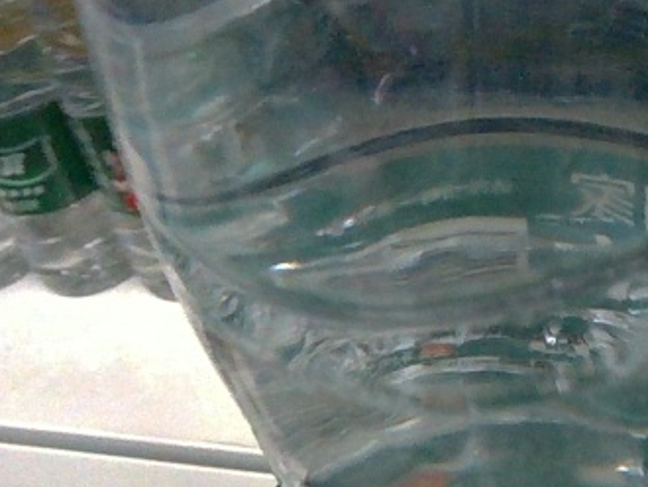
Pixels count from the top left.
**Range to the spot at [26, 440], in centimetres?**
About 39.9 cm.

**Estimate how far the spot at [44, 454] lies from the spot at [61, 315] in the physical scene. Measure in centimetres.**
9.4 cm

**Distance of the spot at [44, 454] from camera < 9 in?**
No.

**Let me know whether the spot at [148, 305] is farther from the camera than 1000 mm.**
No.

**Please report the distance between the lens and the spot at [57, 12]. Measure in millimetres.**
358 mm from the camera.

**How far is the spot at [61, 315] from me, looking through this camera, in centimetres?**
It's about 46.0 cm away.

